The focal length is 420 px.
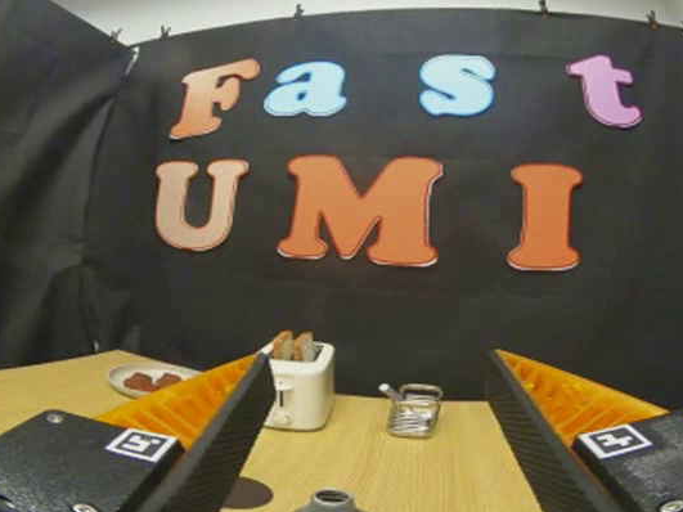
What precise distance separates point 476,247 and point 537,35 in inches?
28.46

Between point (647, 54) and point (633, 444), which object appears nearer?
point (633, 444)

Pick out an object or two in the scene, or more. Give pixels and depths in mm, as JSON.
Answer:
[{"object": "wooden counter", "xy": [434, 492], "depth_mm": 511}]

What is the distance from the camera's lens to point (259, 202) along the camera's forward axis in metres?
1.071

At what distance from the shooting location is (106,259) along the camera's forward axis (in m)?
1.160

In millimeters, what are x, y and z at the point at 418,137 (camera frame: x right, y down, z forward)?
(189, -334, 986)

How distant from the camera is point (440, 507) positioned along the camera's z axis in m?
0.462

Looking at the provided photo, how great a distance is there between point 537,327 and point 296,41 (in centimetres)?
111.0

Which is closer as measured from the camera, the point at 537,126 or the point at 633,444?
the point at 633,444

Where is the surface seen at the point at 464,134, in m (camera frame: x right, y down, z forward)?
(0.302, -0.338, 0.961)

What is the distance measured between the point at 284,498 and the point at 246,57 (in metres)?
1.263

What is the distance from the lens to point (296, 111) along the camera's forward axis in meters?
1.069

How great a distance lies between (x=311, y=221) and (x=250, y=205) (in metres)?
0.182

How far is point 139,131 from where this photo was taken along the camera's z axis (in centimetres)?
117.6

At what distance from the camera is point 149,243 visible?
118.1 cm

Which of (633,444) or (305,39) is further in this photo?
(305,39)

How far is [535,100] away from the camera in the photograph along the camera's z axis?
36.44 inches

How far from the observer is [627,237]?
0.864m
